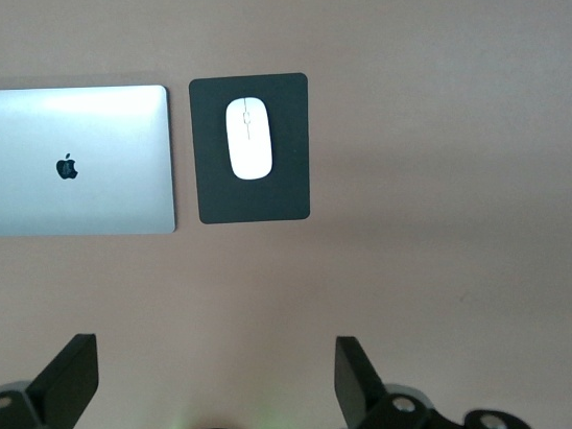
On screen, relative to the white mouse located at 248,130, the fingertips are lower.
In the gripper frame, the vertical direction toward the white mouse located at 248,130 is up.
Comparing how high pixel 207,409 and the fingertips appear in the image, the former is lower.
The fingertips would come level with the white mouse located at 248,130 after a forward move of 39.5 centimeters.
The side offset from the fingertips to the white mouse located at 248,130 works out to 2.0 centimeters to the right.
